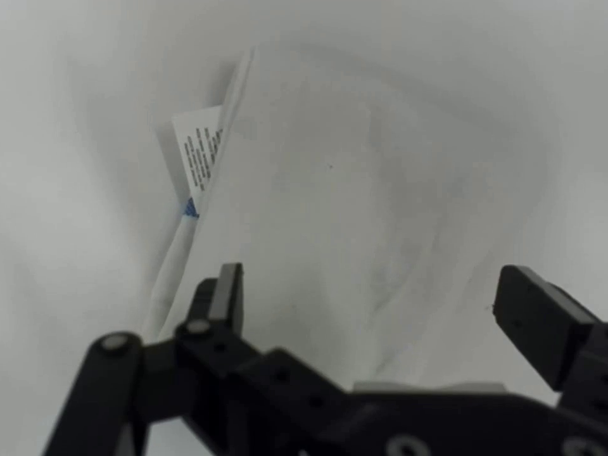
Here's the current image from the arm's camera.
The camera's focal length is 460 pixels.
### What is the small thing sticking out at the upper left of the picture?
A white tag with printed text

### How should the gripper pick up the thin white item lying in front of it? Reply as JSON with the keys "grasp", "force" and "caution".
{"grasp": "pinch a fold or raised edge between the fingers", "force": "gentle", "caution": "avoid pulling on the printed tag"}

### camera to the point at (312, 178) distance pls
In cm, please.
~24.5 cm

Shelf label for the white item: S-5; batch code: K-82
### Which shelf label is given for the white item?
The shelf label for the white item is S-5.

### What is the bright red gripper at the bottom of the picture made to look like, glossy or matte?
The gripper is black, not red.

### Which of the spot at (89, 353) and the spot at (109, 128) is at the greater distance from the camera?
the spot at (109, 128)

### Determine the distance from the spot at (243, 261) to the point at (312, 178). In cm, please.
~5.9 cm

